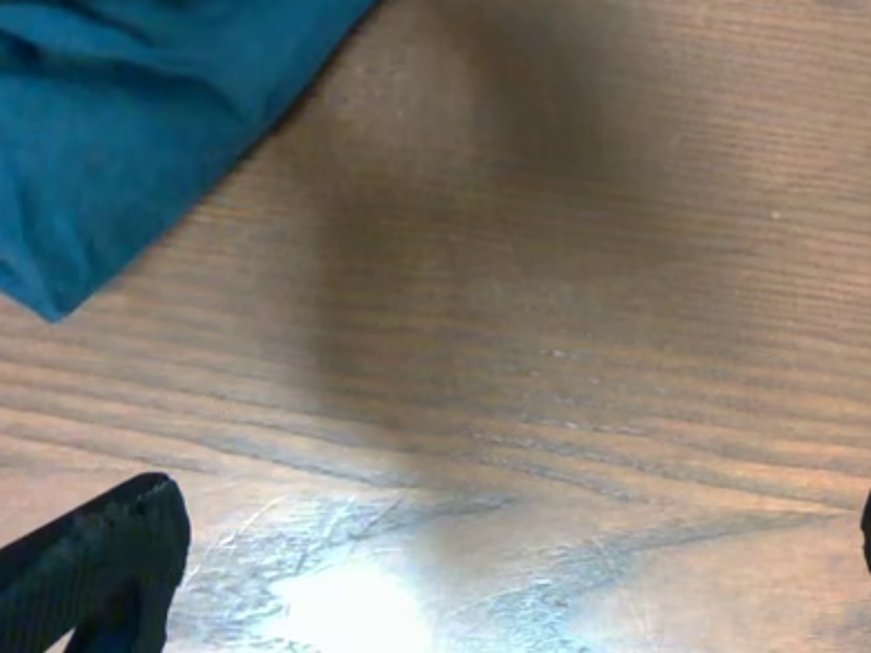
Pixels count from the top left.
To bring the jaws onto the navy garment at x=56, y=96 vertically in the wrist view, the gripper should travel 3.0 centimetres up.
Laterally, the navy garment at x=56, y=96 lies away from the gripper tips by 11.5 centimetres to the left.
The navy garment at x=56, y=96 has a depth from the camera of 17.5 centimetres.
